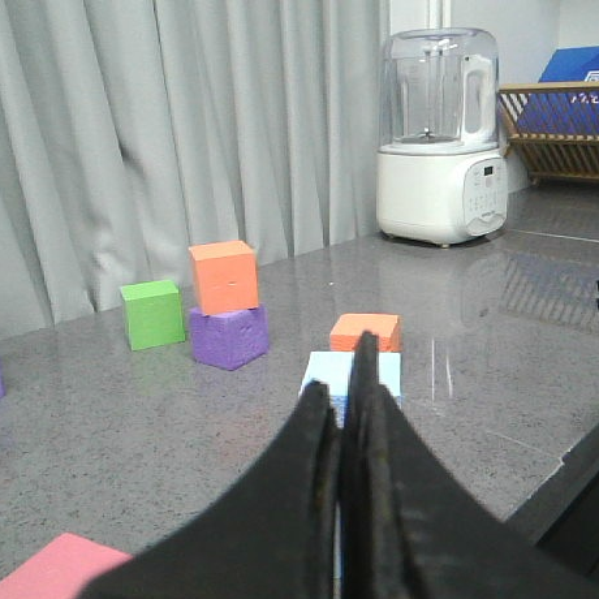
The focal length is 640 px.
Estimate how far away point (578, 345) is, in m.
0.713
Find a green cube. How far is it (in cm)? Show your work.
Position in the image: (153, 309)
Edges: (149, 283), (157, 345)
Span in the image = √((157 − 149)² + (345 − 283)²) = 63 px
Real span ≈ 7.4 cm
Depth = focal length × real span ÷ span in the image = 640 × 7.4 ÷ 63 = 75.2 cm
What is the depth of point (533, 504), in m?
0.470
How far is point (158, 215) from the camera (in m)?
0.917
